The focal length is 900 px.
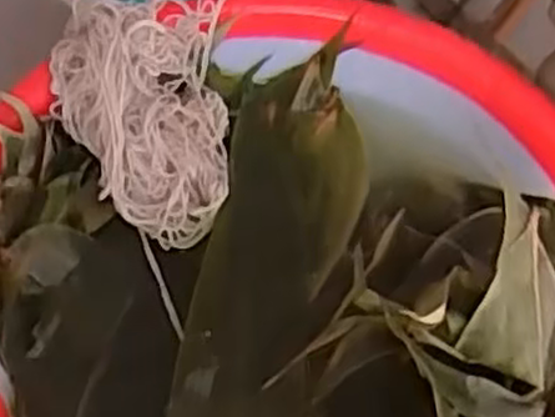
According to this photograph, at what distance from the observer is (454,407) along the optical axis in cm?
42.0

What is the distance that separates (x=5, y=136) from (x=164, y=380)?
0.154 metres

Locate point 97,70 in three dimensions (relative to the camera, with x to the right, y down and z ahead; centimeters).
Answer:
(-10.3, -7.9, 50.7)

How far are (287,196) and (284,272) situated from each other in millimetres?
47

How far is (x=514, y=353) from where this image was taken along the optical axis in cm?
41.0

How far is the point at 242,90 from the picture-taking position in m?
0.587

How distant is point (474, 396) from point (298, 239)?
144 millimetres

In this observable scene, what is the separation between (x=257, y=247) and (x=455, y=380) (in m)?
0.140

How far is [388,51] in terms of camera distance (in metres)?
0.572

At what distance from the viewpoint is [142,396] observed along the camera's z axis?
1.554 ft

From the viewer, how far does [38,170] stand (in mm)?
516

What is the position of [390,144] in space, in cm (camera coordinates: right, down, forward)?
(7.3, -4.2, 60.4)

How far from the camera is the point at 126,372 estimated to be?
48.5 centimetres

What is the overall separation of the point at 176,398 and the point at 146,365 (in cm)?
3.1

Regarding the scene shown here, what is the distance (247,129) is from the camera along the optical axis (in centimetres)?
56.5

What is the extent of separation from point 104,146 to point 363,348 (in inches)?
7.08

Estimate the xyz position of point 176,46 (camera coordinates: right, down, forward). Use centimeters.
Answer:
(-6.2, -9.9, 54.4)

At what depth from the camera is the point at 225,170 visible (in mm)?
531
